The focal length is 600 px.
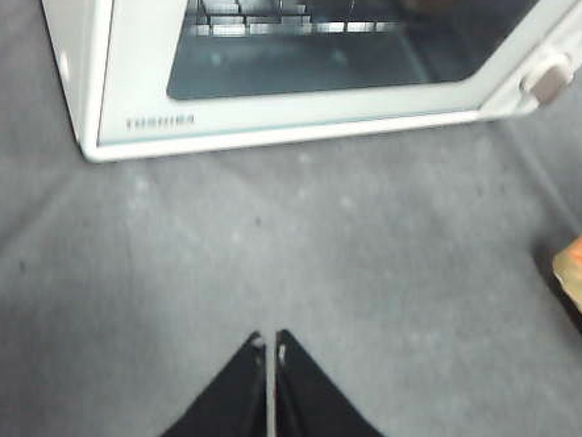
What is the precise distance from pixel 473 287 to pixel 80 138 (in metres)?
0.279

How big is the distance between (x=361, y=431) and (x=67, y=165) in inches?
12.87

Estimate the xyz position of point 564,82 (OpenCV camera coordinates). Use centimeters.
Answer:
(19.9, -10.0, 44.3)

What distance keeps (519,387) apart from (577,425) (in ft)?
0.145

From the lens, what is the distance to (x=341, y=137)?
45.8 centimetres

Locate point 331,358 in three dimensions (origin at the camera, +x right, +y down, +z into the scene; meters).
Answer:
(0.024, 0.084, 0.361)

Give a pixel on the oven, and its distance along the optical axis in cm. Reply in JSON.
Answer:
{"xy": [142, 48], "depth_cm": 27.9}

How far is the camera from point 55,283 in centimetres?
32.8

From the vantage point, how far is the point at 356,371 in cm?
36.2

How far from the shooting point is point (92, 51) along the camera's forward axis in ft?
0.900

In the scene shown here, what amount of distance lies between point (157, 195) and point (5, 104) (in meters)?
0.112

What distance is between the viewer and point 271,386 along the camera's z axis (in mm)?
265

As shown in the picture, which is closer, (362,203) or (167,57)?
(167,57)

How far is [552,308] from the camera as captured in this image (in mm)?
441

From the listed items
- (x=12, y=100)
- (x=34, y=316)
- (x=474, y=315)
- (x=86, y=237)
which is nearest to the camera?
(x=34, y=316)

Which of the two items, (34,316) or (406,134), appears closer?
(34,316)

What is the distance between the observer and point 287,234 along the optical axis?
0.396 meters

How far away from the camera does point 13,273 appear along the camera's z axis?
323mm
